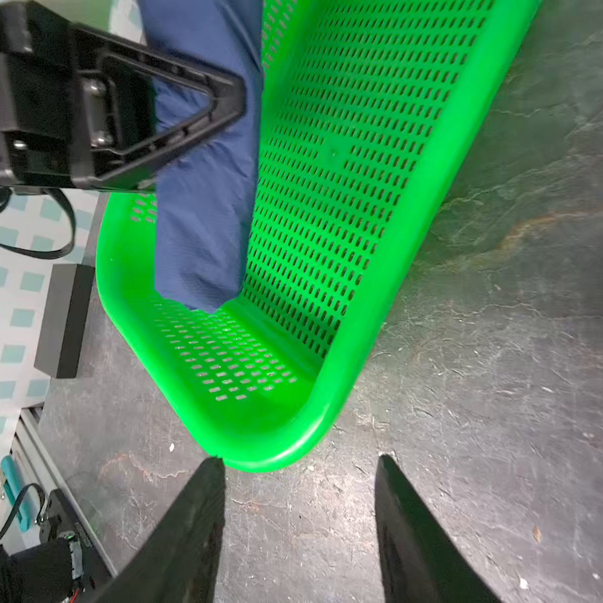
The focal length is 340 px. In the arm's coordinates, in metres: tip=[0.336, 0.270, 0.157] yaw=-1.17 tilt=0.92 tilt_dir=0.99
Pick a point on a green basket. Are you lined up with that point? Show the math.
Green basket: pixel (385, 74)
Going straight down, the gripper lands at: (432, 426)
Gap right in the picture ≈ -0.006 m
Gap up in the picture ≈ 0.238 m
Picture right, in the arm's axes = (cos(yaw), sin(yaw)) = (cos(-1.17), sin(-1.17)) = (0.390, -0.921)
Picture up, in the arm's axes = (-sin(yaw), cos(yaw)) = (0.921, 0.390)
Move = gap right · picture right + gap up · picture up = -0.006 · (0.390, -0.921) + 0.238 · (0.921, 0.390) = (0.217, 0.098) m
New position = tip + move = (0.336, 0.270) + (0.217, 0.098) = (0.553, 0.368) m
Distance to move = √(0.217² + 0.098²) = 0.238 m
Lined up (within 0.02 m)? 0.238 ≥ 0.02, so no
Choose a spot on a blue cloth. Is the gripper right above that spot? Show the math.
Blue cloth: pixel (211, 30)
Going straight down, the gripper lands at: (432, 426)
Gap right in the picture ≈ -0.038 m
Gap up in the picture ≈ 0.168 m
Picture right, in the arm's axes = (cos(yaw), sin(yaw)) = (cos(-1.17), sin(-1.17)) = (0.390, -0.921)
Picture up, in the arm's axes = (-sin(yaw), cos(yaw)) = (0.921, 0.390)
Move = gap right · picture right + gap up · picture up = -0.038 · (0.390, -0.921) + 0.168 · (0.921, 0.390) = (0.140, 0.101) m
New position = tip + move = (0.336, 0.270) + (0.140, 0.101) = (0.476, 0.371) m
Distance to move = √(0.140² + 0.101²) = 0.173 m
Lined up (within 0.02 m)? 0.173 ≥ 0.02, so no
